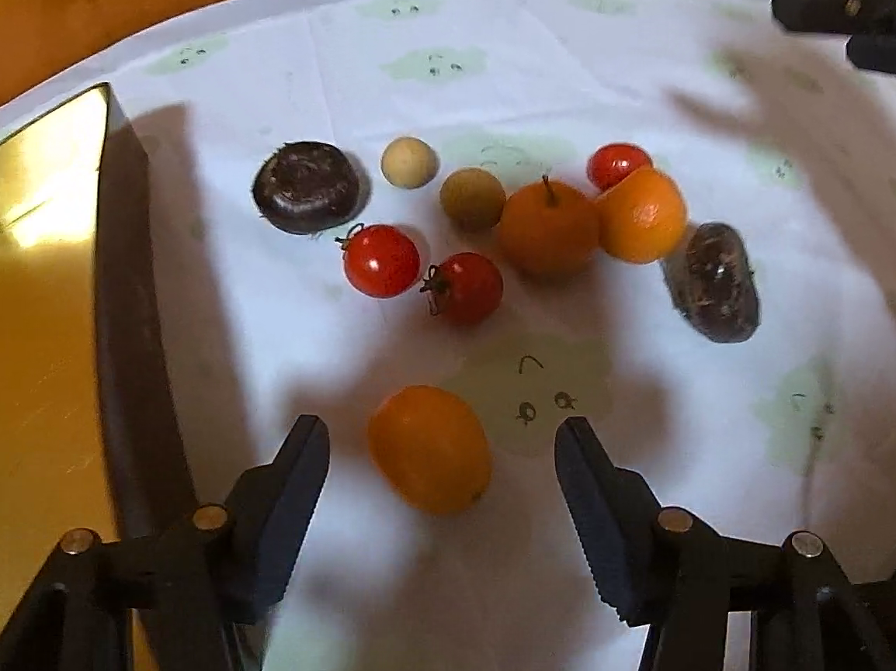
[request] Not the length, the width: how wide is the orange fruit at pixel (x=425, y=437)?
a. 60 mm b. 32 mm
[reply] b. 32 mm
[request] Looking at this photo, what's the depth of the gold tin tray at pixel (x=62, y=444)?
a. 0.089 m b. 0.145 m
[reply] b. 0.145 m
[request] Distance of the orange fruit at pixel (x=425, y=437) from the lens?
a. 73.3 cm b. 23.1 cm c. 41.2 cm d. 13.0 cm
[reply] d. 13.0 cm
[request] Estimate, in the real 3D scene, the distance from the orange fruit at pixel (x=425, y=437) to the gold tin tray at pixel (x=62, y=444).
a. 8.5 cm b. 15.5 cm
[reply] b. 15.5 cm
